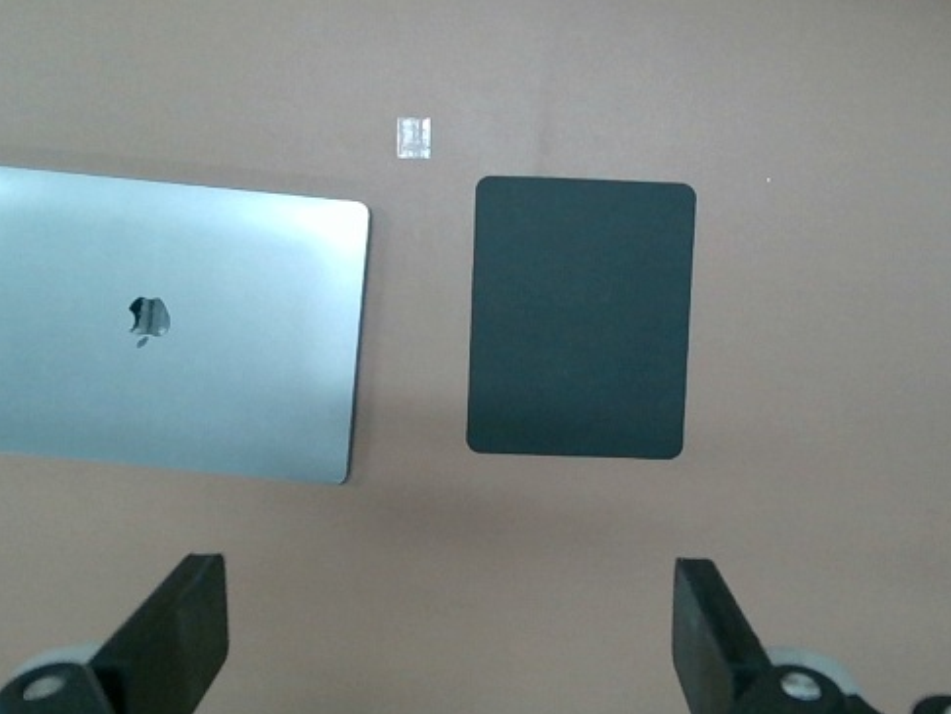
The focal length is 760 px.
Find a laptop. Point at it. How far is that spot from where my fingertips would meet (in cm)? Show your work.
Where the fingertips would meet: at (451, 574), depth ≈ 16.4 cm
Laptop: at (143, 323), depth ≈ 55.5 cm
Ahead = object depth - fingertip depth = 55.5 - 16.4 = 39.1 cm
Right of the fingertips ≈ -25.1 cm
Down from the fingertips ≈ -3.6 cm
Total distance = sqrt(ahead^2 + right^2 + down^2) = sqrt(39.1^2 + (-25.1)^2 + (-3.6)^2) = 46.6 cm
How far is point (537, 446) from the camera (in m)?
0.571
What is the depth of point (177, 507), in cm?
57.1
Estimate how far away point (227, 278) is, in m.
0.554
